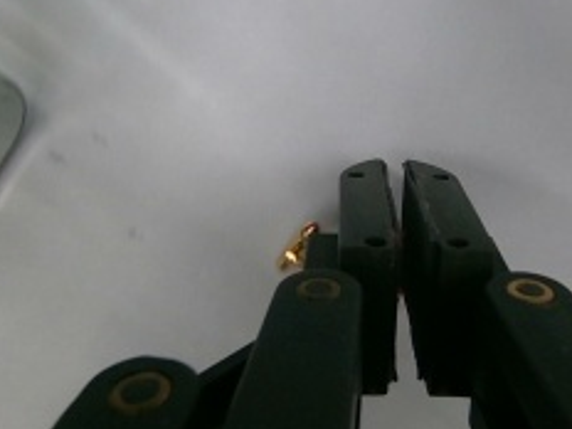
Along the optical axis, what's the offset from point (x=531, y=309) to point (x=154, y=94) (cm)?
4.7 centimeters
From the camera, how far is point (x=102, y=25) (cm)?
11.0 centimeters
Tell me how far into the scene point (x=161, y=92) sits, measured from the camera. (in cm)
11.2 centimeters
